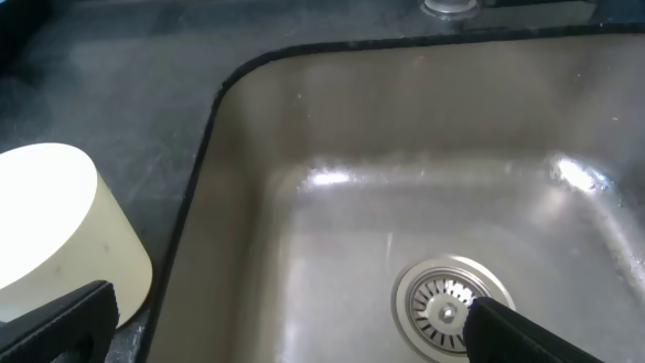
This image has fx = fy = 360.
If the left and right halves of the photo were swapped, would the faucet end up in the right half? no
Listing them left to right as the camera sees them, which should I name first, the white cup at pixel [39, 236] or the faucet? the white cup
Imagine showing someone this image flipped left-to-right; which object would they see farther right, the drain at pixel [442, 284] or the white cup? the white cup
Cutting a taut straight cable from the camera to each object, which object, the white cup or the faucet, gets the longer cable? the faucet
Reading the photo as a north-up map, which of the faucet or the drain would you reach first when walking in from its southern edge? the drain
Moving sideways, through which edge could the drain leave the frame after the shorter trip: right or left? right
